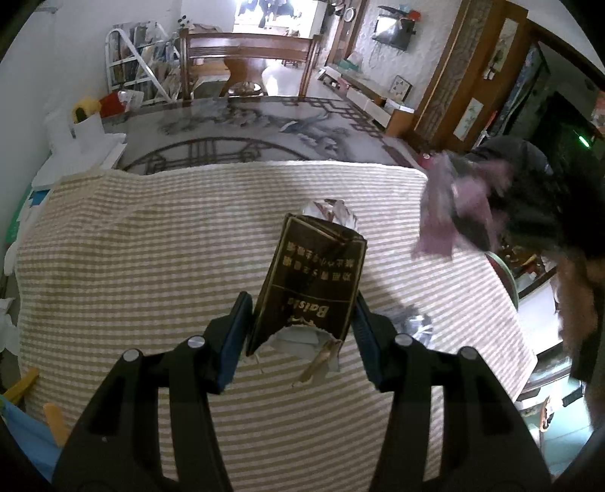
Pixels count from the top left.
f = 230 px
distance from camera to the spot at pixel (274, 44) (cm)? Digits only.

50.1

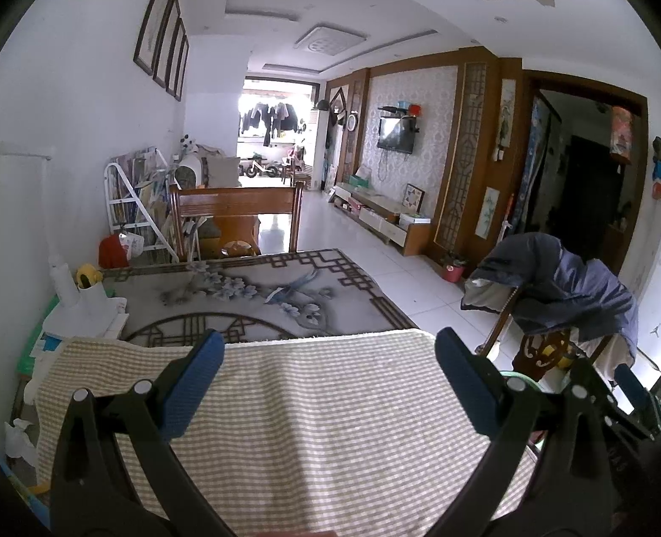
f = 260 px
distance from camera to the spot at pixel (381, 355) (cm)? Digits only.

46.0

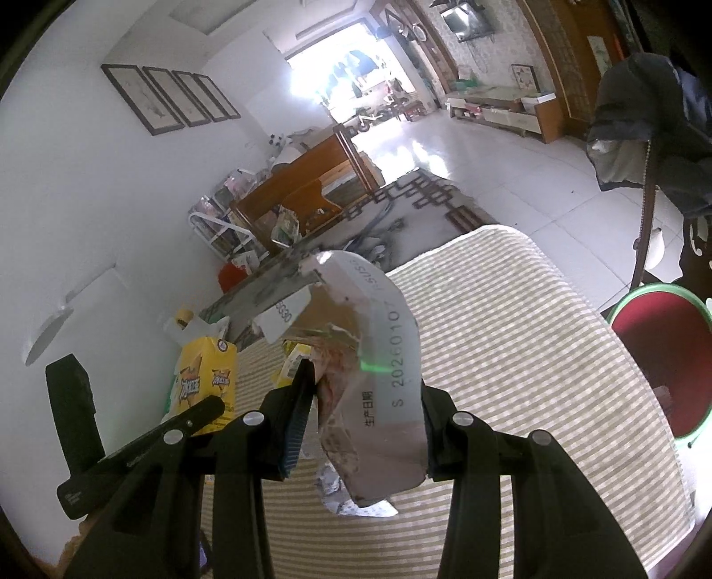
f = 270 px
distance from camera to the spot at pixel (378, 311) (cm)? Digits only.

8.5

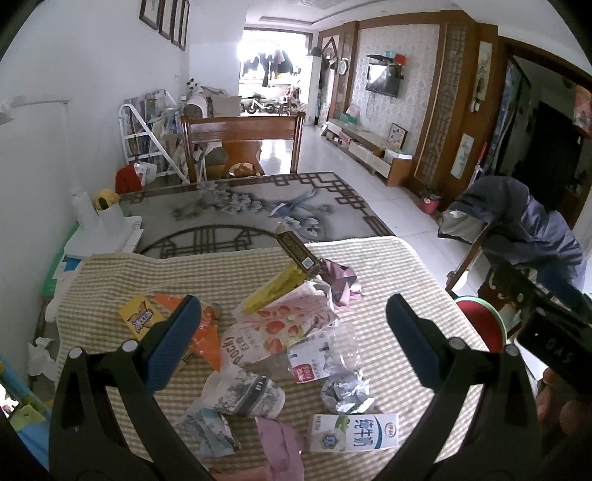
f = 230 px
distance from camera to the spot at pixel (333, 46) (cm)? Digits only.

340.1

